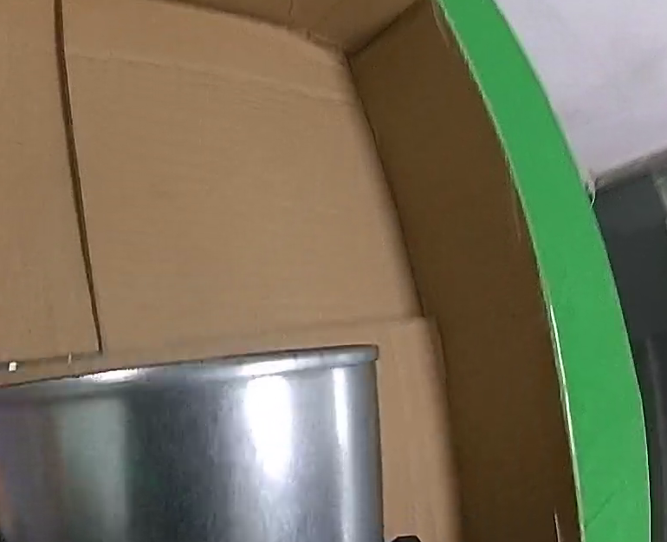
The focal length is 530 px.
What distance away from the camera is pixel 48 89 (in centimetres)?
18.2

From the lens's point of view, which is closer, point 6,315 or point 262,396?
point 262,396

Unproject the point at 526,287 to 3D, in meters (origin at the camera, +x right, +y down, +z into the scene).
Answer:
(0.090, 0.004, 0.240)

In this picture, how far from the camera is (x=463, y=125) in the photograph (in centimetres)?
26.5

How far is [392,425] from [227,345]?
0.091 metres

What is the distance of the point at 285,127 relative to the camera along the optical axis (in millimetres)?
259

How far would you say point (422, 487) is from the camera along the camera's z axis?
23.9 centimetres

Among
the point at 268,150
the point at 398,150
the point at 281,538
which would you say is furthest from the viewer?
the point at 398,150

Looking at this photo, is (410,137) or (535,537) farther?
(410,137)

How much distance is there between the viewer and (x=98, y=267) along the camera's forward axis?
0.555 feet

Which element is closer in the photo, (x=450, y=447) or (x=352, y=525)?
(x=352, y=525)

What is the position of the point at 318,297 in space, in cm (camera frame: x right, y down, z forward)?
(-0.7, 1.2, 23.6)

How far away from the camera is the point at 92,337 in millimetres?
158

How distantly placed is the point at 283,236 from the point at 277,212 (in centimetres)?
1.1

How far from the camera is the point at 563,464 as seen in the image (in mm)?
217

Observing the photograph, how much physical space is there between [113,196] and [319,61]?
16.6 centimetres

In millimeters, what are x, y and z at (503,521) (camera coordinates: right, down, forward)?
(89, 114, 233)

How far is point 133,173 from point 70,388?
0.446ft

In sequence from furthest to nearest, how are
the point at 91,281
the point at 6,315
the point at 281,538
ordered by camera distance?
1. the point at 91,281
2. the point at 6,315
3. the point at 281,538

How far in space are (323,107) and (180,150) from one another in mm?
101

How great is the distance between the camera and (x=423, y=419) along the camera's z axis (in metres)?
0.251

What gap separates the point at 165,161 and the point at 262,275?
0.060 m

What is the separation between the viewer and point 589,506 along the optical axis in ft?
1.347
